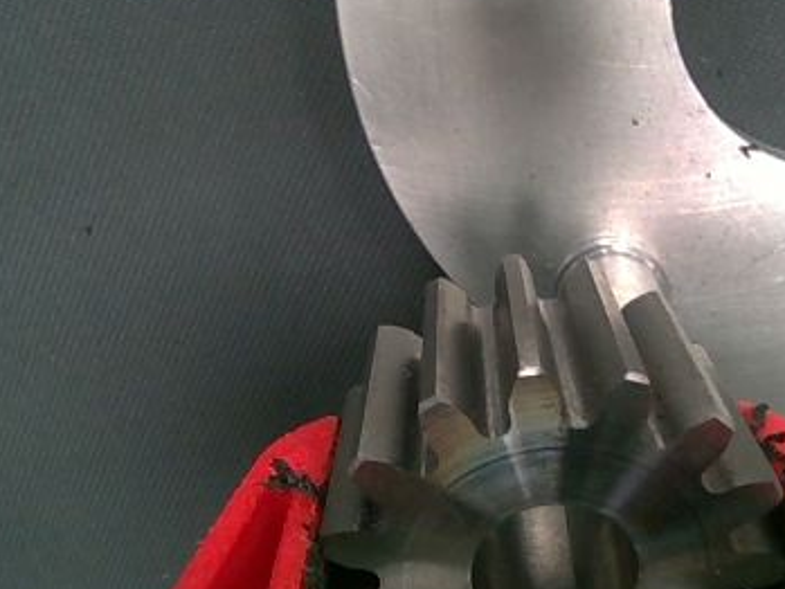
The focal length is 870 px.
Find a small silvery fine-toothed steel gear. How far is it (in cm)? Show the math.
Position in the image: (552, 493)
Edge pixels: (326, 503), (780, 490)
Apparent span = sqrt((780 - 326)^2 + (503 - 490)^2) = 454 px
Physical span ≈ 4.0 cm
Distance = focal length * physical span / apparent span = 870 * 4.0 / 454 = 7.7 cm
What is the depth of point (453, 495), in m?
0.076
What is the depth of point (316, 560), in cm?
7.5
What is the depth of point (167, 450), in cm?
14.8
